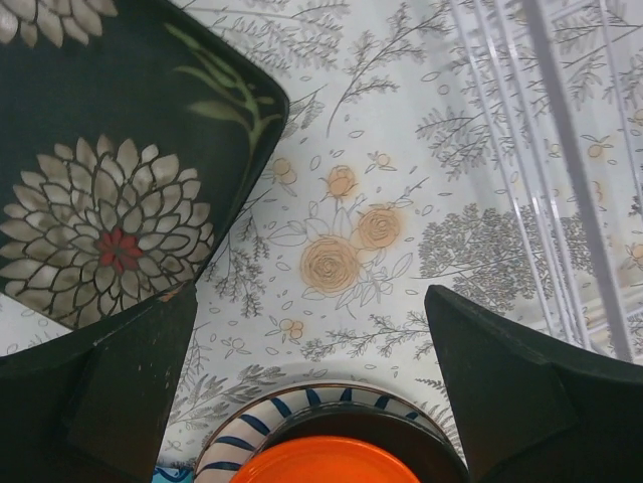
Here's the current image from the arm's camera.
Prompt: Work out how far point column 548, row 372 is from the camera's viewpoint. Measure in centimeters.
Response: 7.3

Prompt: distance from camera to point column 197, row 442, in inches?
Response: 11.6

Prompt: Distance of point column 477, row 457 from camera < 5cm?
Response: no

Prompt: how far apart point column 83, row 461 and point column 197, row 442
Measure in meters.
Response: 0.244

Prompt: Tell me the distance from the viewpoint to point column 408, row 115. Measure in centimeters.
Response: 24.2

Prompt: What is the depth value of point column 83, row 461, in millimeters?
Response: 79

